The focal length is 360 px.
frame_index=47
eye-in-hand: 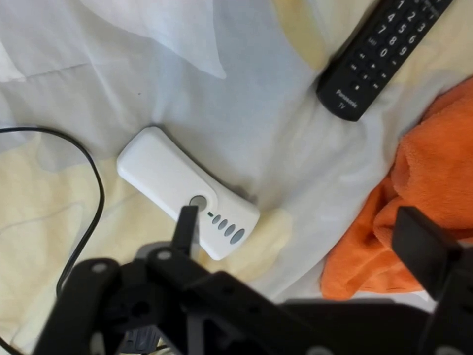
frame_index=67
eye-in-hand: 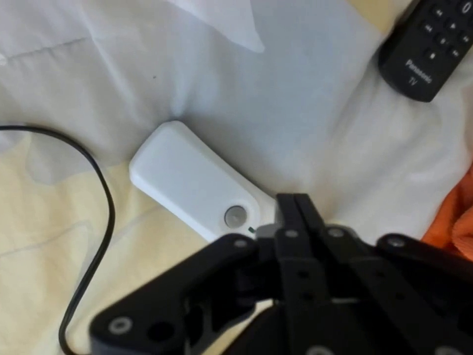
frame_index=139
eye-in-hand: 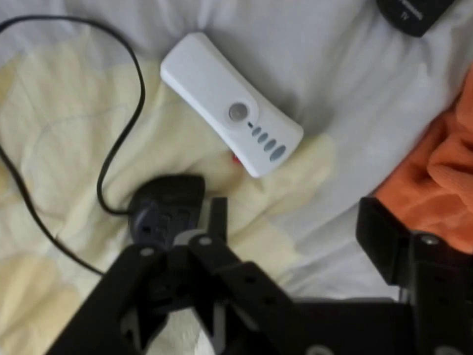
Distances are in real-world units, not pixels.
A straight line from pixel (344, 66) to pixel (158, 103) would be 15.8 cm long.
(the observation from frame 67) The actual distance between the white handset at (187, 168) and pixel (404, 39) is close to 15.5 cm.
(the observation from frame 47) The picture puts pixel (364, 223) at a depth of 36.8 cm.
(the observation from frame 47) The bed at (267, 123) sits 30.2 cm from the camera.
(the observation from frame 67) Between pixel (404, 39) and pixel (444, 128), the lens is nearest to pixel (404, 39).
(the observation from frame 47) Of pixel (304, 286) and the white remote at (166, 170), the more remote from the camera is pixel (304, 286).
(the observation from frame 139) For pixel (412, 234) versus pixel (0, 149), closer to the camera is pixel (412, 234).
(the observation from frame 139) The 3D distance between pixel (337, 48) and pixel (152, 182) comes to 19.6 cm.
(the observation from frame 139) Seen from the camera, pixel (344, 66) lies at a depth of 30.3 cm.
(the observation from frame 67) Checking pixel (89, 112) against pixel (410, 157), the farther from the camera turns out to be pixel (410, 157).
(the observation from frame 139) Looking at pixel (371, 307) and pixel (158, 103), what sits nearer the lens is pixel (371, 307).
